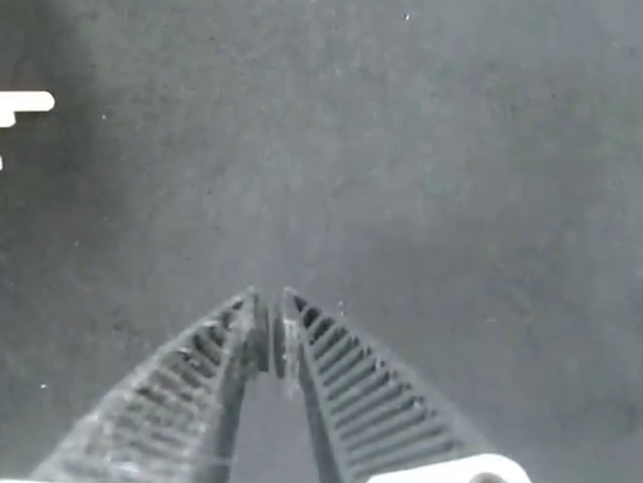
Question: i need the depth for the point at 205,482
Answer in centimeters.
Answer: Relative to the camera, the point at 205,482 sits at a depth of 8.9 centimeters.

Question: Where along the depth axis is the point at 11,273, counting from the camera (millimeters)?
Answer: The point at 11,273 has a depth from the camera of 176 millimeters.

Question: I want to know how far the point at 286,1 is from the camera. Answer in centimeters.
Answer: The distance from the camera to the point at 286,1 is 20.3 centimeters.

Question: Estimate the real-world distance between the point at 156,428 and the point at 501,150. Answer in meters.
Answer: The estimated distance from the point at 501,150 to the point at 156,428 is 0.163 meters.

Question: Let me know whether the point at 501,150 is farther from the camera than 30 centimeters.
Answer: no

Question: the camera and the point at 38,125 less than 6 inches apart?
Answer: no

